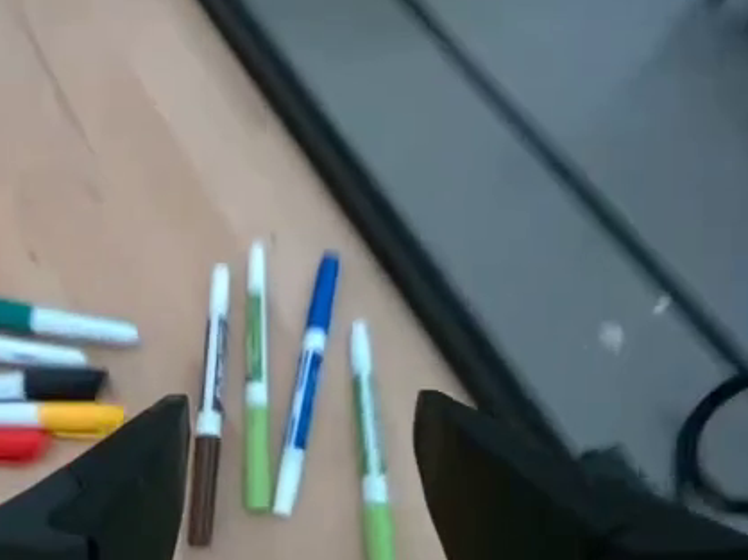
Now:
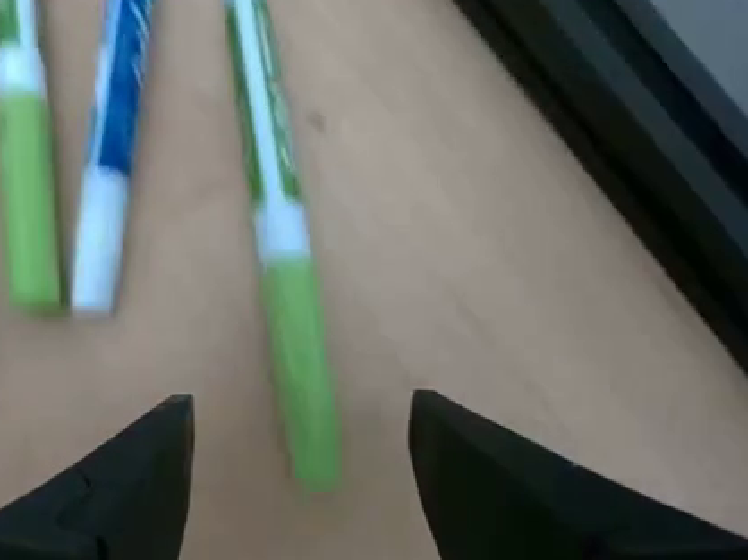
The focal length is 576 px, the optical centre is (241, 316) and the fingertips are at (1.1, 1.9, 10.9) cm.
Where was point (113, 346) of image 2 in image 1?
[288, 538]
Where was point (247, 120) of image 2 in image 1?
[361, 435]
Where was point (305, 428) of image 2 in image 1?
out of view
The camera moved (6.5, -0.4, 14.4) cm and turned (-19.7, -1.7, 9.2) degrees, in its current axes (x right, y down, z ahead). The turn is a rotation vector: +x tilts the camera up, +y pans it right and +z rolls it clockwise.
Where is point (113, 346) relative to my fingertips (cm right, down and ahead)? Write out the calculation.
In image 1: (288, 538)
Lens distortion: small
With the camera's turn undone = (288, 538) rotated by (19.7, 1.7, -9.2) degrees = (319, 320)
Parallax in x = 319 - 113 = 206 px
Pixels from centre = 319 - 241 = 78 px
Depth = (focal length * move right - pixels from centre * move ahead) / parallax = (576 * 6.5 - 78 * 14.4) / 206 = (3744 - 1123.2) / 206 = 2620.8 / 206 = 12.7 cm
Right of the camera = (x - centre x) * depth / focal length = (113 - 241) * 12.7 / 576 = -2.8 cm
Down from the camera = (y - centre y) * depth / focal length = (346 - 316) * 12.7 / 576 = 0.7 cm
From the fingertips = (right, down, depth) - fingertips = (-2.8, 0.7, 12.7) - (1.1, 1.9, 10.9) = (-3.9, -1.2, 1.8) cm
Is that point where the fingertips would close? no
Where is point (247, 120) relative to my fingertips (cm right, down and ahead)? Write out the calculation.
In image 1: (361, 435)
Lens distortion: small
With the camera's turn undone = (361, 435) rotated by (19.7, 1.7, -9.2) degrees = (380, 214)
Parallax in x = 380 - 247 = 133 px
Pixels from centre = 380 - 241 = 139 px
Depth = (focal length * move right - pixels from centre * move ahead) / parallax = (576 * 6.5 - 139 * 14.4) / 133 = (3744 - 2001.6) / 133 = 1742.4 / 133 = 13.1 cm
Right of the camera = (x - centre x) * depth / focal length = (247 - 241) * 13.1 / 576 = 0.1 cm
Down from the camera = (y - centre y) * depth / focal length = (120 - 316) * 13.1 / 576 = -4.5 cm
From the fingertips = (right, down, depth) - fingertips = (0.1, -4.5, 13.1) - (1.1, 1.9, 10.9) = (-1.0, -6.4, 2.2) cm
Is that point where the fingertips would close? no
